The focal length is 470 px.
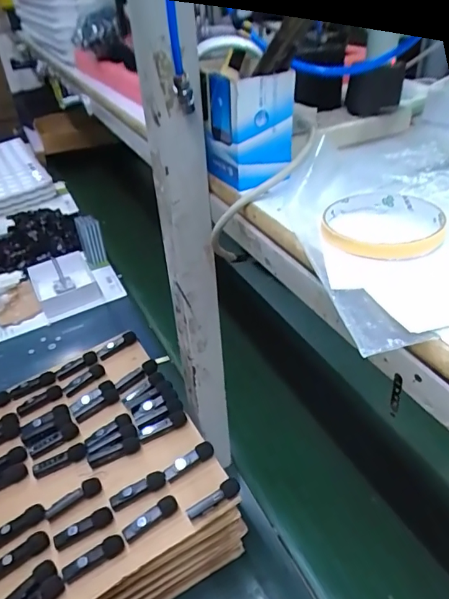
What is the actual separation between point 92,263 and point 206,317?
0.719 metres

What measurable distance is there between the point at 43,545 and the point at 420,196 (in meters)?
0.518

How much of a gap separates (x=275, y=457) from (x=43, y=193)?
1.161 m

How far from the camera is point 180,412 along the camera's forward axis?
60.9cm

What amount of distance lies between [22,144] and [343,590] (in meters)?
1.841

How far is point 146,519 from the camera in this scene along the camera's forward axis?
50.9 centimetres

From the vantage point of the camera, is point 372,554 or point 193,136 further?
point 372,554

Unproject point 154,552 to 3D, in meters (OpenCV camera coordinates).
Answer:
(-0.074, 0.267, 0.493)

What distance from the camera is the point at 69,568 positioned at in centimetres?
48.3

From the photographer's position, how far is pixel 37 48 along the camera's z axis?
1003 mm

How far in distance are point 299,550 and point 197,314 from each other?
0.379 metres

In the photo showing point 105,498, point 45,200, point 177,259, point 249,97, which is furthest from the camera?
point 45,200

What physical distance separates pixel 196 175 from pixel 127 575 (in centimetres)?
40.7

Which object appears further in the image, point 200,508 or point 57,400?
point 57,400

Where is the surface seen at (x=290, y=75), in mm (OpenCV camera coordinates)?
(51, -171, 357)

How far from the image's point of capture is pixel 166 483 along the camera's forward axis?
545mm

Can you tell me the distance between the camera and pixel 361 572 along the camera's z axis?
2.160 ft

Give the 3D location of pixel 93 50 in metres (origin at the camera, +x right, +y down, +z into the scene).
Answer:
(-0.199, -0.379, 0.711)

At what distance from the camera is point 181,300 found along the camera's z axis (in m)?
0.502

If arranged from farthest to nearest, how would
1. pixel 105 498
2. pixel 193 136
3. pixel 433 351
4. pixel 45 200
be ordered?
pixel 45 200, pixel 105 498, pixel 193 136, pixel 433 351

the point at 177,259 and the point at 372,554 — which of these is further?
the point at 372,554

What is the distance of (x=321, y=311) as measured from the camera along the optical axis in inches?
12.97

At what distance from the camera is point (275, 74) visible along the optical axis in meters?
0.351
